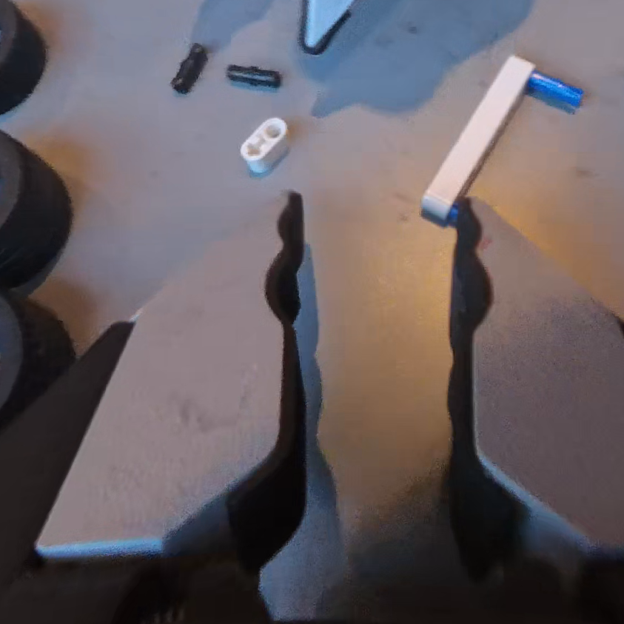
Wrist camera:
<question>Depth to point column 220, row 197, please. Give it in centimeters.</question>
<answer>Maybe 17.7 cm.</answer>
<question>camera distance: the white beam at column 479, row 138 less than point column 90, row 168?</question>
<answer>Yes.</answer>
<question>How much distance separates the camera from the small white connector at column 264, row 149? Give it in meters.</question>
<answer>0.169 m, roughly.</answer>
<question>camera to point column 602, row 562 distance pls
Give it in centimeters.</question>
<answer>Roughly 6.2 cm from the viewpoint.</answer>
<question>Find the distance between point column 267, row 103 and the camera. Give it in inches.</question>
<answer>Depth: 7.1 in.</answer>
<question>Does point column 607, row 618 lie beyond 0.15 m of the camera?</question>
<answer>No.</answer>
